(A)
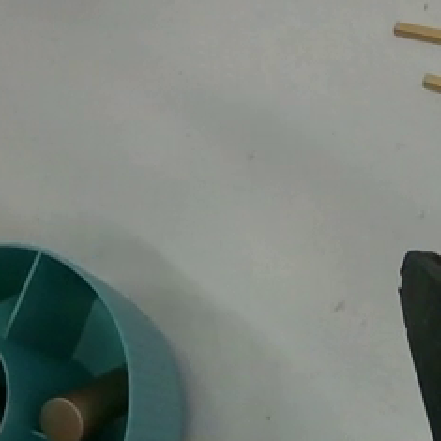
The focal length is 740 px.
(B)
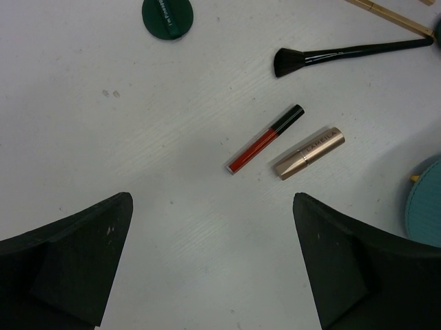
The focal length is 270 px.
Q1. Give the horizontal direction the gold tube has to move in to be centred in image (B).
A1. left

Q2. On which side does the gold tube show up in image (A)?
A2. left

